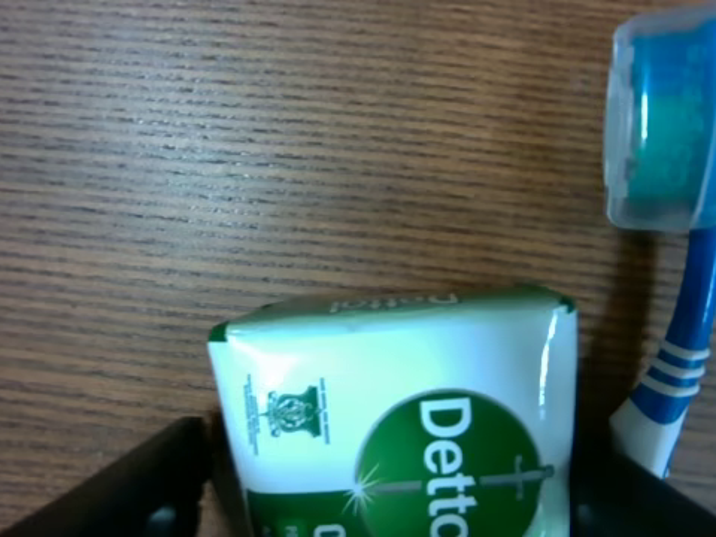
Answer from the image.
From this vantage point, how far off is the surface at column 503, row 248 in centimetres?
The surface at column 503, row 248 lies at roughly 9.7 cm from the camera.
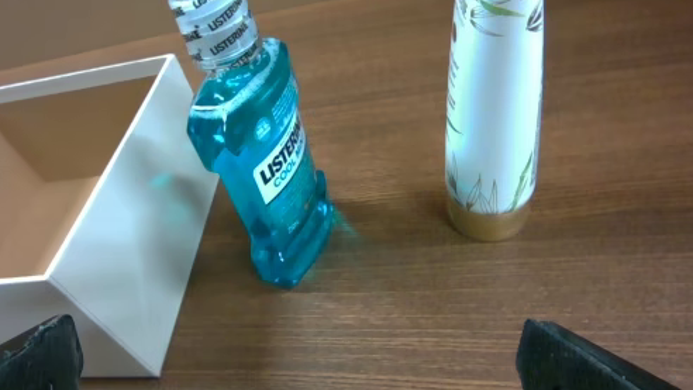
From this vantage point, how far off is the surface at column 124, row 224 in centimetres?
The surface at column 124, row 224 lies at roughly 23.6 cm from the camera.
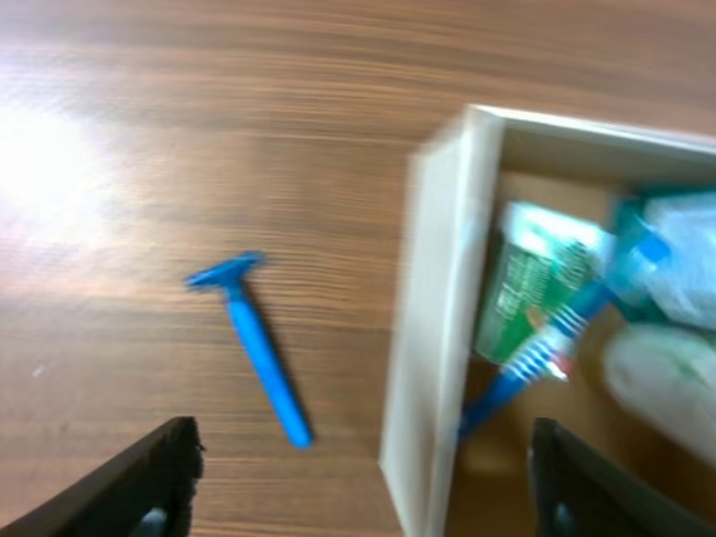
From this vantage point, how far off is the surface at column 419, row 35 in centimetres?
The surface at column 419, row 35 lies at roughly 27.9 cm from the camera.
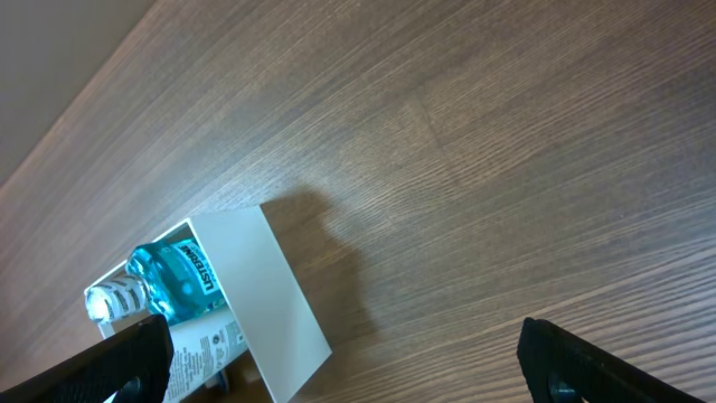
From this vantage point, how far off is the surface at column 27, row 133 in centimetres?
The surface at column 27, row 133 lies at roughly 54.6 cm from the camera.
